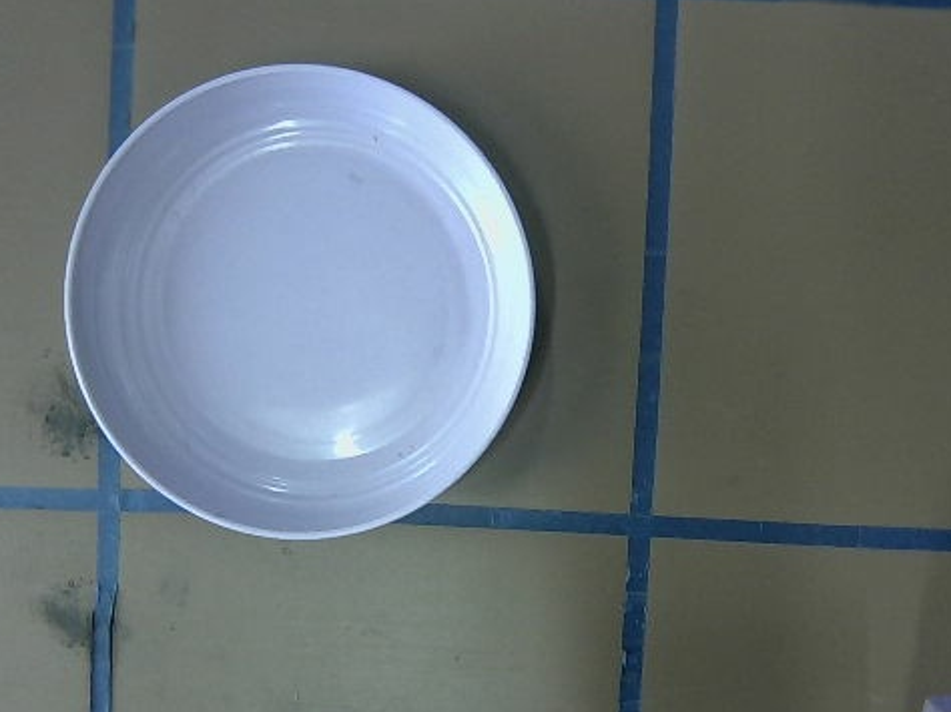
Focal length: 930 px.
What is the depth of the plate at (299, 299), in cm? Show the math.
True span ≈ 19.6 cm
Edge pixels: (299, 65), (299, 538)
Apparent span = 538 - 65 = 473 px
Distance = focal length · true span / apparent span = 930 · 19.6 / 473 = 38.5 cm
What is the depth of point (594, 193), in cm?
40.6
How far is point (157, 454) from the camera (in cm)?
39.5
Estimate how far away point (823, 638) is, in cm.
41.2
